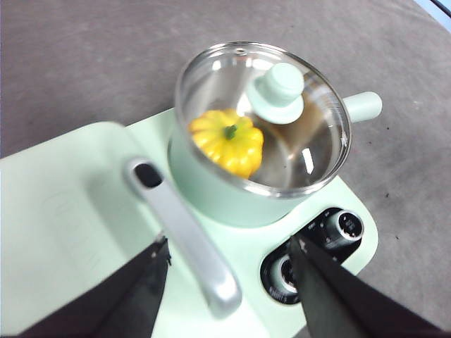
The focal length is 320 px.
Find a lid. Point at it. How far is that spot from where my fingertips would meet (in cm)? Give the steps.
Where the fingertips would meet: pixel (233, 246), depth ≈ 12.3 cm
Lid: pixel (249, 141), depth ≈ 31.0 cm
Ahead = object depth - fingertip depth = 31.0 - 12.3 = 18.7 cm
Right of the fingertips ≈ 1.7 cm
Down from the fingertips ≈ -5.7 cm
Distance = √(ahead² + right² + down²) = √(18.7² + 1.7² + (-5.7)²) = 19.6 cm
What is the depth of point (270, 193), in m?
0.245
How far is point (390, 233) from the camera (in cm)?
43.2
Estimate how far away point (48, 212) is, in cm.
24.8
